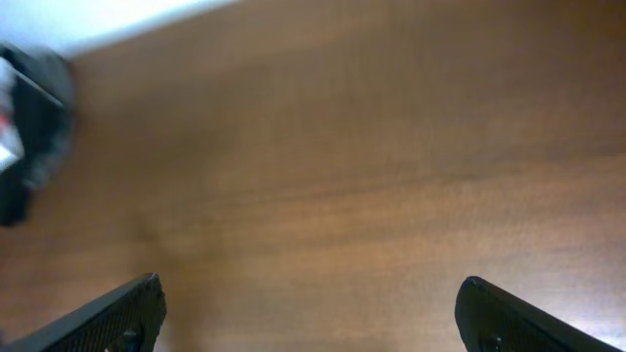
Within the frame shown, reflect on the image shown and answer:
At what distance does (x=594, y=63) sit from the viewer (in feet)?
1.379

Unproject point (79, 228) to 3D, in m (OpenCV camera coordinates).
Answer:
(-0.420, 0.098, 0.572)

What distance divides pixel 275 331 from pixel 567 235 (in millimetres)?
397

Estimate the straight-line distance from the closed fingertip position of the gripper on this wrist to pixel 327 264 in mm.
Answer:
366

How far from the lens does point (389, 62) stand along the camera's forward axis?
0.494 m

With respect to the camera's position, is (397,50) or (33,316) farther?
(33,316)

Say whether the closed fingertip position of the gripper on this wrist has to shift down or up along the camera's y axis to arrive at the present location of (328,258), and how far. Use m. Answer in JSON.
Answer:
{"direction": "down", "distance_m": 0.084}

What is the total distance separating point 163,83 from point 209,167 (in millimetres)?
206

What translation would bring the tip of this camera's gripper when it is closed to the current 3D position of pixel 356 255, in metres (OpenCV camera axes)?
(0.065, 0.078, 0.346)

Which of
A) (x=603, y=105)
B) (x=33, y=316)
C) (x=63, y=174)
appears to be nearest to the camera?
(x=603, y=105)

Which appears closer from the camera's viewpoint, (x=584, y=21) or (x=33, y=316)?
(x=584, y=21)

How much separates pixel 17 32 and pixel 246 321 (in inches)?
27.46

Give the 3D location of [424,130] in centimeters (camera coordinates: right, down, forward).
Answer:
(16.4, -6.4, 45.7)

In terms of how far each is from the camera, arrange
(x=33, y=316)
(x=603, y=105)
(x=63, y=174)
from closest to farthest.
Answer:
(x=603, y=105)
(x=33, y=316)
(x=63, y=174)

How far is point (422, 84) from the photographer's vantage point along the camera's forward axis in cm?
47.3

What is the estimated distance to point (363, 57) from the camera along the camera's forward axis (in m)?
0.508

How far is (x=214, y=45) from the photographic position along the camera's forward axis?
589 mm

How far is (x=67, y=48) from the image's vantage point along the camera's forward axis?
666 millimetres

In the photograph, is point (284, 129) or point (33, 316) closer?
point (284, 129)

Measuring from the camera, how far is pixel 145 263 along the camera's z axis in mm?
522

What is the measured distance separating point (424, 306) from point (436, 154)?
203mm

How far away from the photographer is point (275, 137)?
0.514 m

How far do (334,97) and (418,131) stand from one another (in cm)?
14.1

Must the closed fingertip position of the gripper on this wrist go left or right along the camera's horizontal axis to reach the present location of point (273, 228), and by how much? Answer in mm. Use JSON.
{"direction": "left", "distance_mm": 55}

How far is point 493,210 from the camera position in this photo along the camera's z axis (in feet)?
1.347

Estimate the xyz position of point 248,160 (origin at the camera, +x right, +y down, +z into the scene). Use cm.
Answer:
(-9.9, -2.3, 51.7)

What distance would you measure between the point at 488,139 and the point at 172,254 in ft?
1.662
